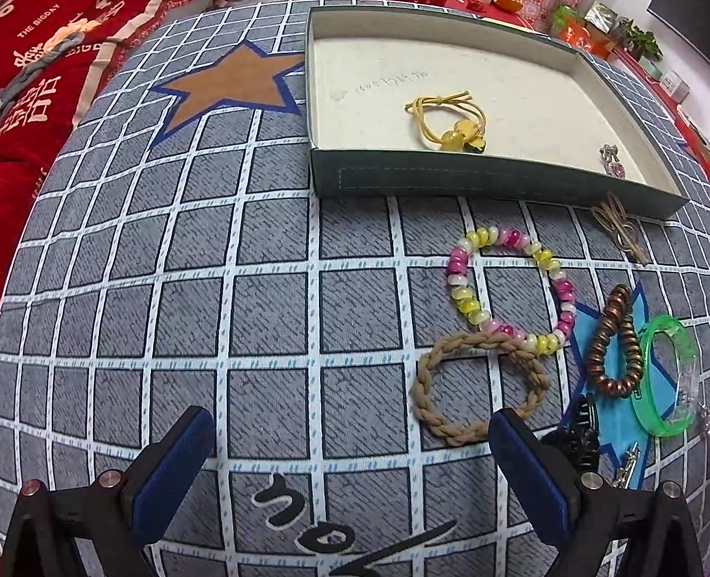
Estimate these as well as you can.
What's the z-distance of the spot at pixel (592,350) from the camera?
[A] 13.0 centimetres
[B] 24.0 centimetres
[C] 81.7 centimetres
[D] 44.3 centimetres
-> [A]
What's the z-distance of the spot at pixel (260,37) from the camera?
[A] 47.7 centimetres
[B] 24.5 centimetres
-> [B]
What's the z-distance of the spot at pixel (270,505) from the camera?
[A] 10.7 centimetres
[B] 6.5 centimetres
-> [A]
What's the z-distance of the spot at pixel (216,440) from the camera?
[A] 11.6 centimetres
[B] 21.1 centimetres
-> [A]
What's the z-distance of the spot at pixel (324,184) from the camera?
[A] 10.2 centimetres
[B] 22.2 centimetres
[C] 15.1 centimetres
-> [C]
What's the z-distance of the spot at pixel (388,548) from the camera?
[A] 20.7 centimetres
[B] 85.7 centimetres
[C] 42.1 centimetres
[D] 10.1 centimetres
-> [D]
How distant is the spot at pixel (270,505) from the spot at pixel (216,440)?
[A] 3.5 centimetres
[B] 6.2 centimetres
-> [A]
